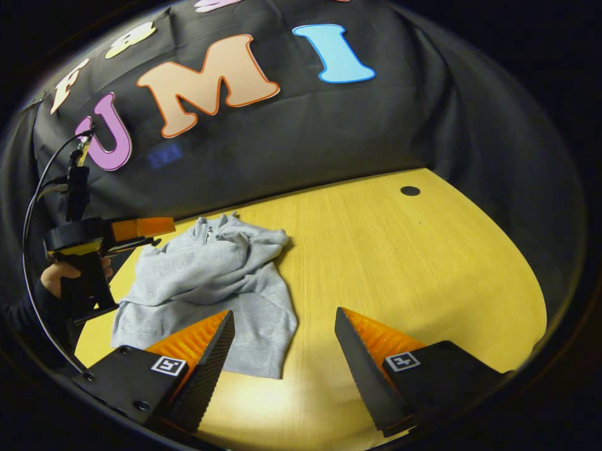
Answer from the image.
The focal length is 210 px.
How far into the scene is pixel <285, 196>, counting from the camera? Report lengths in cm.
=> about 60.4 cm
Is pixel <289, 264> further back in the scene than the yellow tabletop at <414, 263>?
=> yep
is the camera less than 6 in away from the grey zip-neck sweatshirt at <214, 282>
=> nope
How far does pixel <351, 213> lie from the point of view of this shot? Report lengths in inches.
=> about 17.5 in
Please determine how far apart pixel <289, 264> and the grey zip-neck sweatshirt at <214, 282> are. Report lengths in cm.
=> about 14.0 cm
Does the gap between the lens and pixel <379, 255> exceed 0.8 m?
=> nope
